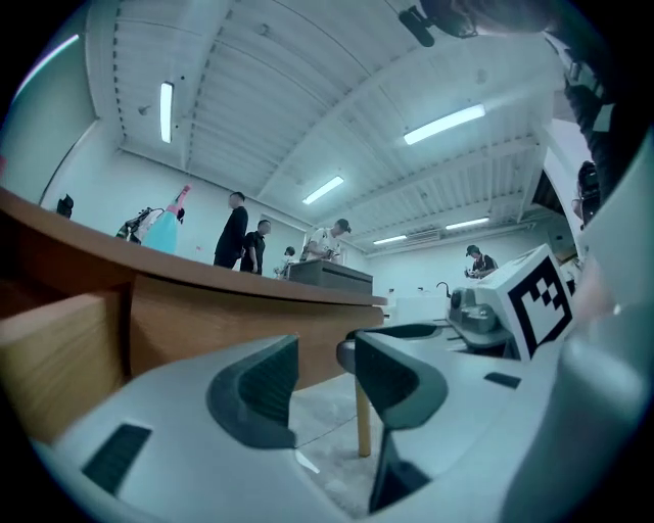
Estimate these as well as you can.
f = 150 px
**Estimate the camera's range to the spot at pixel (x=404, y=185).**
2.67 m

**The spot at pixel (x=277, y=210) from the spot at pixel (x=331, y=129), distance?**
2.68 m

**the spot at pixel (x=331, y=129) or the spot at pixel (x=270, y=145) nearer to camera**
the spot at pixel (x=331, y=129)

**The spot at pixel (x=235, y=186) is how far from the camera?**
3.07 m

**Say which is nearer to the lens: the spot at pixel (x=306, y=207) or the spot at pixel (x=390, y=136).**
the spot at pixel (x=390, y=136)

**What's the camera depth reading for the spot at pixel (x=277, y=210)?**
4.07 m

